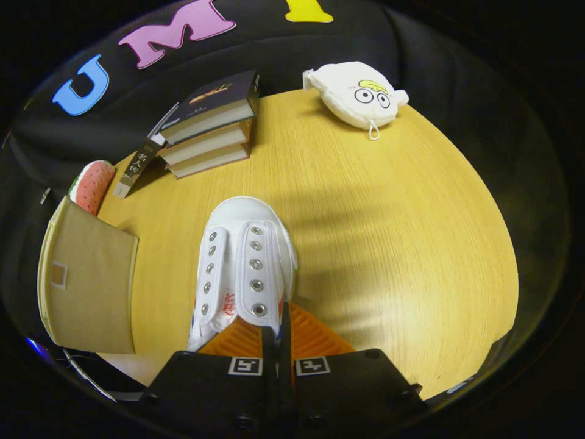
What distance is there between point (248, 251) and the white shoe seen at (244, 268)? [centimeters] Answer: 1.6 cm
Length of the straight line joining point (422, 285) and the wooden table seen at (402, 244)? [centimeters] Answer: 5.9 cm
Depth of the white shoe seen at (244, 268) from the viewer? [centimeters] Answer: 12.9 cm
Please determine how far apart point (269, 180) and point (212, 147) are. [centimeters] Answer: 12.2 cm
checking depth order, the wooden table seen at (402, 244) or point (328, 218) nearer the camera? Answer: the wooden table seen at (402, 244)
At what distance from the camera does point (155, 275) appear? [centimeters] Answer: 26.1 cm
